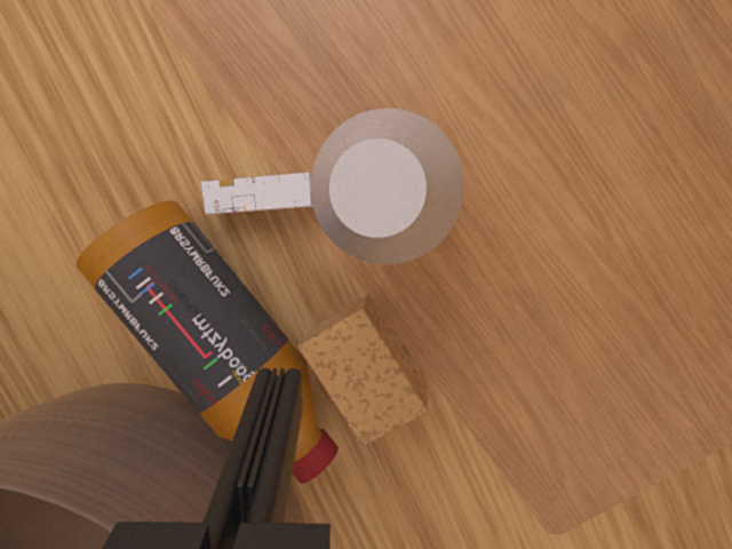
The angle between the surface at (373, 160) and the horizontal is 0 degrees.
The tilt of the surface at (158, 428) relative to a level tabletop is 86 degrees.
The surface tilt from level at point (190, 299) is 35 degrees.
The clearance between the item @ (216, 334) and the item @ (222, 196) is 0.8 cm.
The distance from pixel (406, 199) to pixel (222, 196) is 15.4 cm.
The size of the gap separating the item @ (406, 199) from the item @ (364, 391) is 3.5 cm.
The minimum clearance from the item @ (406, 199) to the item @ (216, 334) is 7.1 cm.
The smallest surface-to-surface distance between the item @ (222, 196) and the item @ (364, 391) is 6.1 cm.
